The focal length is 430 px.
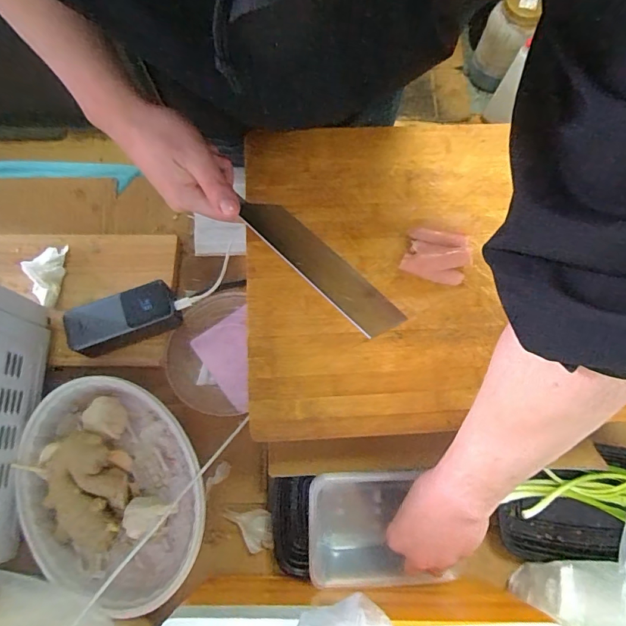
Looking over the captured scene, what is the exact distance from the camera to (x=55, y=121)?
1656 millimetres

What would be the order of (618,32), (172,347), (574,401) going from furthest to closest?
(172,347)
(574,401)
(618,32)

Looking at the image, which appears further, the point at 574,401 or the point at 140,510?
the point at 140,510

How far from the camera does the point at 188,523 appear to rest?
0.511m

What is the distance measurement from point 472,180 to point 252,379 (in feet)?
1.083

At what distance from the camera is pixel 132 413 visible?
550mm

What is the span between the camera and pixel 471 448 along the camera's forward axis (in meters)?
0.331

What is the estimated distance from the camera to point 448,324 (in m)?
0.439

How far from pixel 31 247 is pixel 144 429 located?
31.3 centimetres

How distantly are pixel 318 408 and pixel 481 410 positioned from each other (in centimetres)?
15.5

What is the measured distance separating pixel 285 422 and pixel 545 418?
0.223 meters

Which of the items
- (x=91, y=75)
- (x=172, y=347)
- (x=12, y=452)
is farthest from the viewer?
(x=172, y=347)

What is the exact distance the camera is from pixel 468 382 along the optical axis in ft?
1.432

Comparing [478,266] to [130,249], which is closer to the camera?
[478,266]

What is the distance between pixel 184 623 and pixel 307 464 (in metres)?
0.175

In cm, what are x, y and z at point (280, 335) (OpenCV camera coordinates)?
(-3.2, 2.3, 42.9)

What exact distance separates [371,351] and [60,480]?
381mm

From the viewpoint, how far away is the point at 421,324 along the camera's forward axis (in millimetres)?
437

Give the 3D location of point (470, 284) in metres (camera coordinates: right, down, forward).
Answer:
(0.167, -0.030, 0.453)

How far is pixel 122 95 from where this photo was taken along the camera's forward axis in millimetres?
341

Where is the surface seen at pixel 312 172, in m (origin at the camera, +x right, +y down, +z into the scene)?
(0.000, -0.156, 0.481)

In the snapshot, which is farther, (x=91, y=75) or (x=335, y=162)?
(x=335, y=162)

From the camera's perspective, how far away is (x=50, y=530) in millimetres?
488
